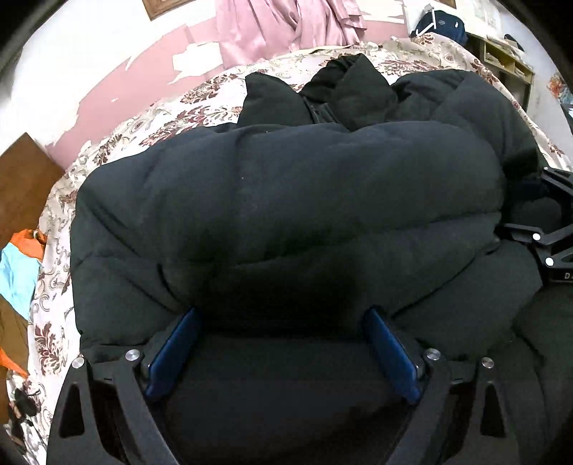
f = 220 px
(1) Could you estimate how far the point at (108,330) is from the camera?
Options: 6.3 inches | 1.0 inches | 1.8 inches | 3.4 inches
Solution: 3.4 inches
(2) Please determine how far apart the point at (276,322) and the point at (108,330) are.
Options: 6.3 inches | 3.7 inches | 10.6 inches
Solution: 3.7 inches
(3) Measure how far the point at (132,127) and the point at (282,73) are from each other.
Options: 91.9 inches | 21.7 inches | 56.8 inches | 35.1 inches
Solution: 21.7 inches
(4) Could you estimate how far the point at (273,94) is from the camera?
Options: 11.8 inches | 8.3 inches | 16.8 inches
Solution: 8.3 inches
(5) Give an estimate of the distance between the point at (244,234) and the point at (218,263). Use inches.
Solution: 0.8 inches.
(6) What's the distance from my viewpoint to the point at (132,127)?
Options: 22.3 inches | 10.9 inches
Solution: 22.3 inches
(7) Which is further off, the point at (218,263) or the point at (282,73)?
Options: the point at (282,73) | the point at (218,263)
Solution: the point at (282,73)
